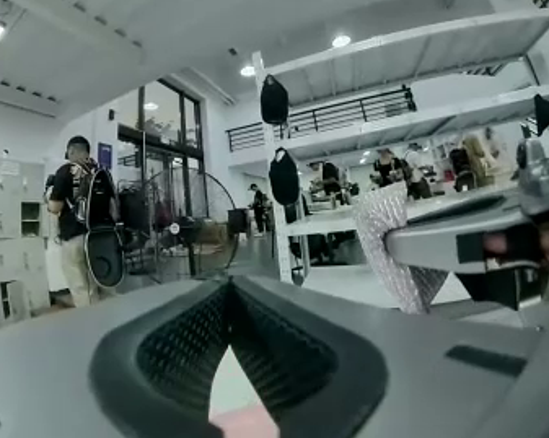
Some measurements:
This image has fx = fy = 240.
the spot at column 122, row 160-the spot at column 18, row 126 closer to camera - the spot at column 18, row 126
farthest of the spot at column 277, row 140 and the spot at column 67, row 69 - the spot at column 67, row 69
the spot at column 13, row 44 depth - 3.6 feet
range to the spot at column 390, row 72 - 4.5 feet
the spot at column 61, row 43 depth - 4.4 feet
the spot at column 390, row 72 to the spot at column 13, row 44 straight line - 10.8 feet
